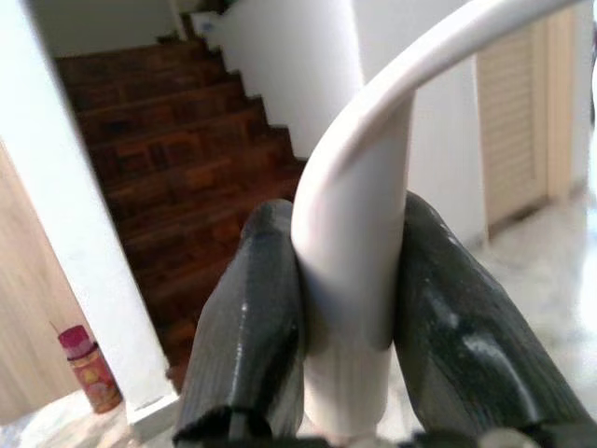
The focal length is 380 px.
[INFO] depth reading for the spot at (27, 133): 83.2 cm
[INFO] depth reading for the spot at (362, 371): 8.0 cm
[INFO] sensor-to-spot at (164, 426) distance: 108.1 cm
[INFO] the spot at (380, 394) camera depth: 8.9 cm
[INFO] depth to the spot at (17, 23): 80.0 cm
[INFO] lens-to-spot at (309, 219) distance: 6.4 cm
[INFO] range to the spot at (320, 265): 6.6 cm
